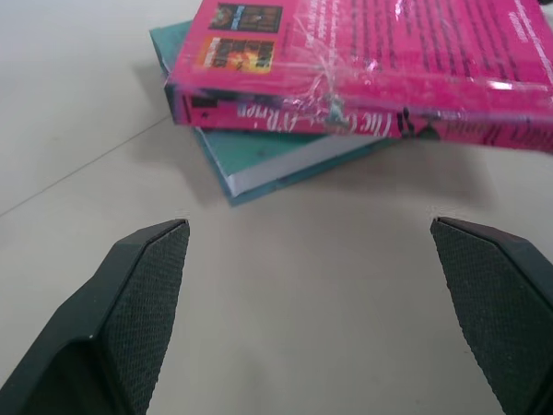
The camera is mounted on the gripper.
The camera depth at pixel [226, 107] is 0.183 m.
Between pixel [527, 116] and pixel [451, 7], the greater distance from the camera belongs to pixel [451, 7].
Between pixel [514, 356] and pixel [490, 97], the more distant from the lens is pixel [490, 97].
Seen from the camera, pixel [478, 338] lies at a depth of 0.078 m.
Pixel [134, 313] lies at roughly 0.067 m from the camera.
The distance separating pixel [226, 107] and pixel [451, 7] is roughly 0.156 m.
A straight line from pixel [514, 356] to pixel [527, 116] would be 0.151 m long.
